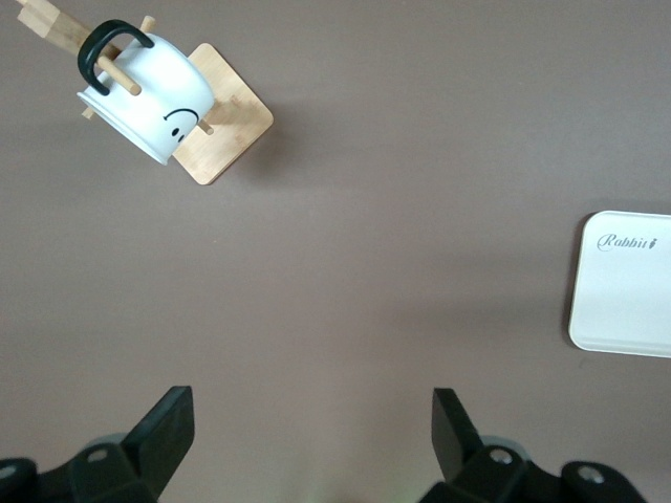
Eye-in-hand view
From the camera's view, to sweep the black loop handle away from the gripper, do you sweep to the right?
no
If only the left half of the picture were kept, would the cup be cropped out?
no
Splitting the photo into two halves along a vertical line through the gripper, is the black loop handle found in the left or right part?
left
